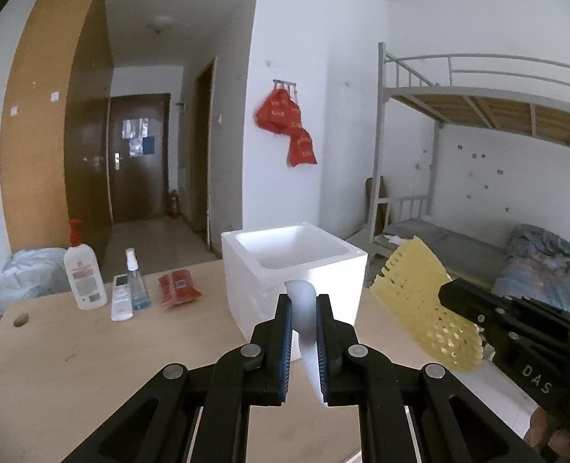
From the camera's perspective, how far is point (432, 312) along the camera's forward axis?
0.140m

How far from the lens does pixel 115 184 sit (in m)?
3.182

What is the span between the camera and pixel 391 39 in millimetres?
1917

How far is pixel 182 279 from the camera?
505 millimetres

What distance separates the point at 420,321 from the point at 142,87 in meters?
4.285

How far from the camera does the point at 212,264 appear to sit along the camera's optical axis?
0.659 metres

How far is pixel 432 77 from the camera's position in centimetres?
174.6

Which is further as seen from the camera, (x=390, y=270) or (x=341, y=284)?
(x=341, y=284)

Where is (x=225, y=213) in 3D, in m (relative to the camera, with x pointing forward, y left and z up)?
(2.075, 0.502, 0.153)

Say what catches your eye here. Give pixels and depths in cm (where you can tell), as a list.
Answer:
- bent foam strip [306,320]: 11.8 cm
- wooden table [76,353]
- red packet [178,285]: 47.8 cm
- open white foam box [297,254]: 47.7 cm

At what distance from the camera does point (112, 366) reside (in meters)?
0.288

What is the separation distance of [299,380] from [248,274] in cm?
16.9

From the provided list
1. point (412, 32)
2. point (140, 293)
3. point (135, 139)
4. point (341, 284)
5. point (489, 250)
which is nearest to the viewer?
point (341, 284)

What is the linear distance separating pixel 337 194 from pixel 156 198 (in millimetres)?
2891

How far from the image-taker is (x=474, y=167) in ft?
5.507

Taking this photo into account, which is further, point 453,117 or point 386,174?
point 386,174

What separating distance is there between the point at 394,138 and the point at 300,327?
2634 mm

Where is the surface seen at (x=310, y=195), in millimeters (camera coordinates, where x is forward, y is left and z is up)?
(2076, -213, 298)
